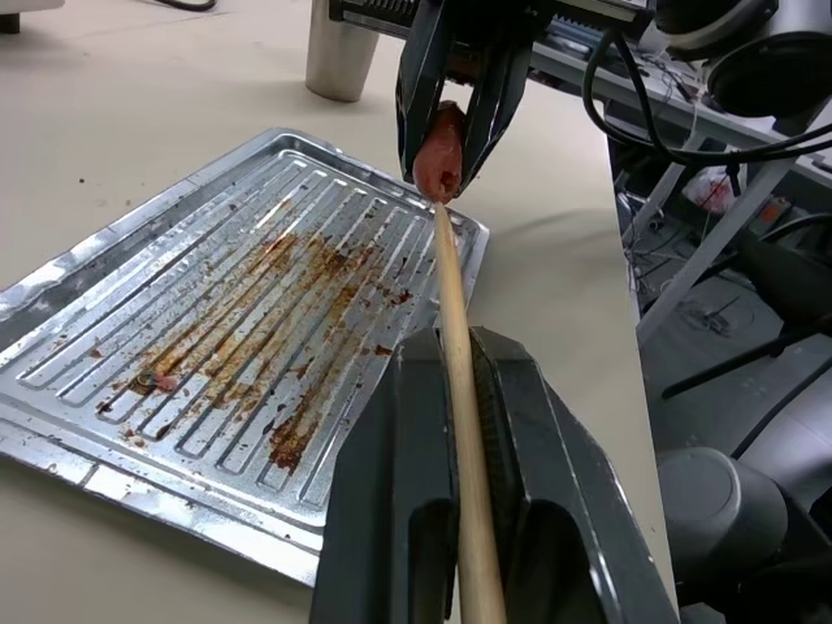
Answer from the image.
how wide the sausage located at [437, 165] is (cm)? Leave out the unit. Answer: 1.4
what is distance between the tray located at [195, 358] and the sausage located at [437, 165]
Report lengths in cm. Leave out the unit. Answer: 10.6
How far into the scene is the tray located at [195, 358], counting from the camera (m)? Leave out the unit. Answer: 0.179
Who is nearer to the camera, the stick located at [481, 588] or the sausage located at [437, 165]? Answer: stick
